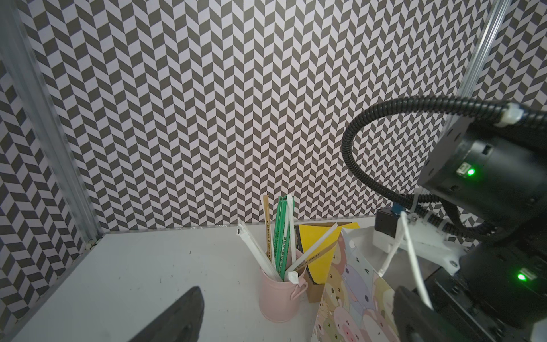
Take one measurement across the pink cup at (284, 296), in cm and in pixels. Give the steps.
Actual size ≈ 8.6 cm
Opposite edges: (259, 295), (299, 297)
Size in the image = √((299 - 259)² + (297 - 295)²) = 40 px
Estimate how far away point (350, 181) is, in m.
0.73
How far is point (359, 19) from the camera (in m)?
0.52
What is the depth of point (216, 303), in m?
0.42
